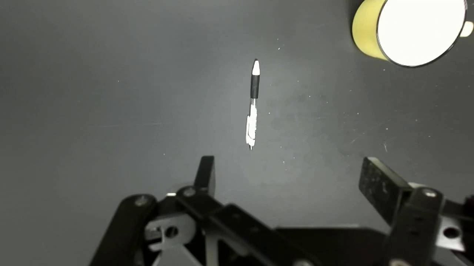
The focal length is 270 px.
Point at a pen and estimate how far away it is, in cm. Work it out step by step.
Location: (250, 126)
Edge pixels: (249, 148), (255, 59)
Span in the image = sqrt((255 - 249)**2 + (148 - 59)**2) = 89 px
True span ~ 14.1 cm
Depth = focal length * true span / span in the image = 270 * 14.1 / 89 = 42.8 cm
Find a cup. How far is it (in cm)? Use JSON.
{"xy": [407, 30], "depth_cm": 29.4}
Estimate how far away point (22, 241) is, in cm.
50.8
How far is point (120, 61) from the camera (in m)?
0.390
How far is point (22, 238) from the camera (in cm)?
50.6
